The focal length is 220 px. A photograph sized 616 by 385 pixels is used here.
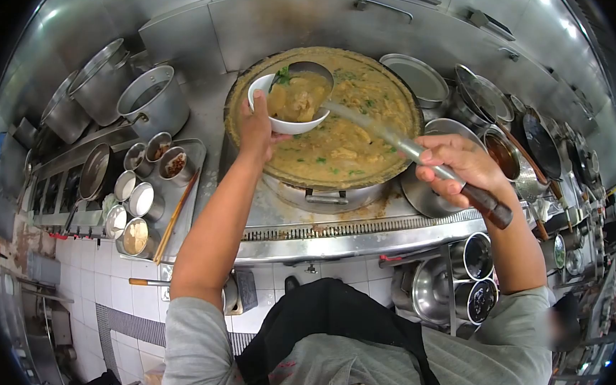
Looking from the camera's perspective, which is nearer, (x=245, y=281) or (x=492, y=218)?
(x=492, y=218)

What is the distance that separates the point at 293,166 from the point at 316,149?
69mm

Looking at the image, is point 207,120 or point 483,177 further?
point 207,120

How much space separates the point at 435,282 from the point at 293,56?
106.2 centimetres

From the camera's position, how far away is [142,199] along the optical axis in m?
0.581

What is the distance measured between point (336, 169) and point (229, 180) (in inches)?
10.06

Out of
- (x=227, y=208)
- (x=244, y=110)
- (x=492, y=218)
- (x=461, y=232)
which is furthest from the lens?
(x=461, y=232)

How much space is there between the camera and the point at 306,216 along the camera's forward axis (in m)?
0.695

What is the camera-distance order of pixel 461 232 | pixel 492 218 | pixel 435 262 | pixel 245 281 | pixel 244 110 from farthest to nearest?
pixel 245 281
pixel 435 262
pixel 461 232
pixel 244 110
pixel 492 218

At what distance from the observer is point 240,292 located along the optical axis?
0.929 metres

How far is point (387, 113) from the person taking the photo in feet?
1.842

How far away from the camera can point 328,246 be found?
61.2 centimetres

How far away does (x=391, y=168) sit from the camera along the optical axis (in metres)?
0.493

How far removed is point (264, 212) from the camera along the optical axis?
2.319ft

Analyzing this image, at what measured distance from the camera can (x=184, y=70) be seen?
860mm

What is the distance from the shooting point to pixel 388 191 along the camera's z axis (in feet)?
2.388

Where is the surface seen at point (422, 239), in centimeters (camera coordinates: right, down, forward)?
(35.6, 14.6, 60.5)

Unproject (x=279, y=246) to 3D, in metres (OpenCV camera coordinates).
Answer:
(-0.083, 0.154, 0.612)

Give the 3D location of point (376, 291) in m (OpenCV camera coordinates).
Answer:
(0.398, 0.580, 1.146)

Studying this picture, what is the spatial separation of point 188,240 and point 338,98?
52.9cm

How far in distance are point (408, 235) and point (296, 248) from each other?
0.342m

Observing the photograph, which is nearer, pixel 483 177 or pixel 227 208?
pixel 483 177

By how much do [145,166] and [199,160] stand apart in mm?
231
